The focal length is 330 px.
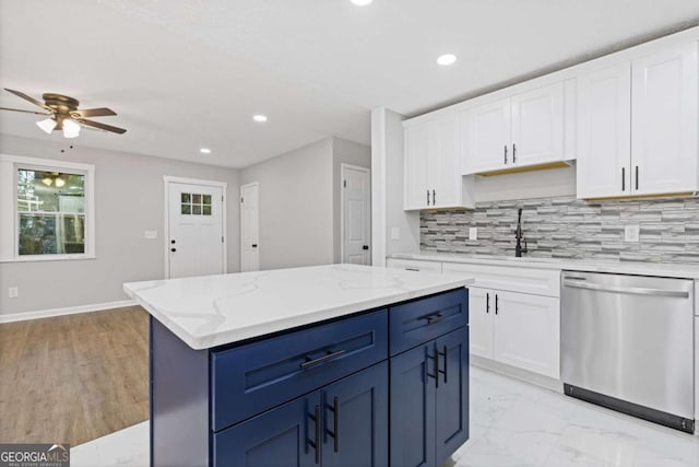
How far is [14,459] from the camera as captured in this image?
62.9 inches

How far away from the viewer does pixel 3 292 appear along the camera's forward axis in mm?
4301

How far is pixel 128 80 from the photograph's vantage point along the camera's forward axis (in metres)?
2.83

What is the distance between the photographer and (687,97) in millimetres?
2004

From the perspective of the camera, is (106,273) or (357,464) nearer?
(357,464)

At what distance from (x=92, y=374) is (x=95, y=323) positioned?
1970 mm

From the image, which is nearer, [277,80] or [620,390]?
[620,390]

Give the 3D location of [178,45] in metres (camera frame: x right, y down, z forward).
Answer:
(-1.19, -1.31, 2.30)

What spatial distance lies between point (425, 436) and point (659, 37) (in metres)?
2.84

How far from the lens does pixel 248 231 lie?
632 centimetres

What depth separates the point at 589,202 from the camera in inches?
102

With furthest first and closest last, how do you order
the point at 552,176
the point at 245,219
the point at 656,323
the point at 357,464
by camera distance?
1. the point at 245,219
2. the point at 552,176
3. the point at 656,323
4. the point at 357,464

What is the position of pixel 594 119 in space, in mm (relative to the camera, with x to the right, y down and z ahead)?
(1745, -808, 2348)

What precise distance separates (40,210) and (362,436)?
5.71 m

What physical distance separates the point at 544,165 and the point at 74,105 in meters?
4.38

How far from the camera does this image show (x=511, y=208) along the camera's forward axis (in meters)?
3.05

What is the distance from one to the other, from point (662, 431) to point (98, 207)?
6.55 metres

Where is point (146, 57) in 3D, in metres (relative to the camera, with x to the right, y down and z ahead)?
(-1.52, -1.32, 2.47)

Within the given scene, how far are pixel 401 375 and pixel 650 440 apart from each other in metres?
1.65

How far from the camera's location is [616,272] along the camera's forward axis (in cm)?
204

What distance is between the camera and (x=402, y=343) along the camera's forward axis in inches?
48.9

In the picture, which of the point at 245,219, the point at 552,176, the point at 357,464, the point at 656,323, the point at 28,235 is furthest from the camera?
the point at 245,219

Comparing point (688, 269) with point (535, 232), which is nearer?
point (688, 269)
